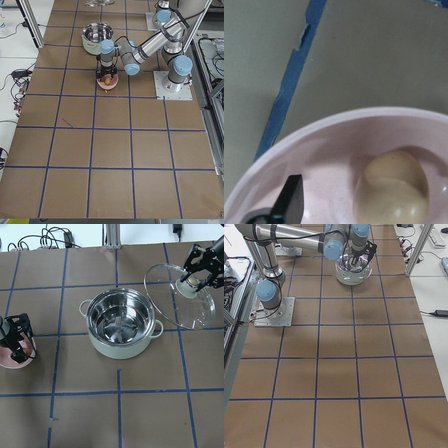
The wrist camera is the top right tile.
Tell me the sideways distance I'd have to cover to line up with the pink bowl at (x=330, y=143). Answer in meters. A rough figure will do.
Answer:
0.03 left
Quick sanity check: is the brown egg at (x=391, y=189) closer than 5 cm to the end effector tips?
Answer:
yep
